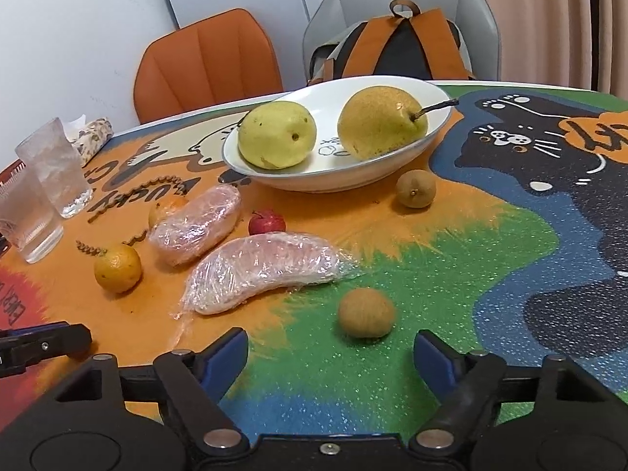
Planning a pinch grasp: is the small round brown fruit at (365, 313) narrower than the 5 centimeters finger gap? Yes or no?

Yes

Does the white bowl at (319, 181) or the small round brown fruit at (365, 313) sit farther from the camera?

My answer is the white bowl.

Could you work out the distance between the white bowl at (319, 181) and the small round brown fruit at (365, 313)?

That's roughly 10.7 centimeters.

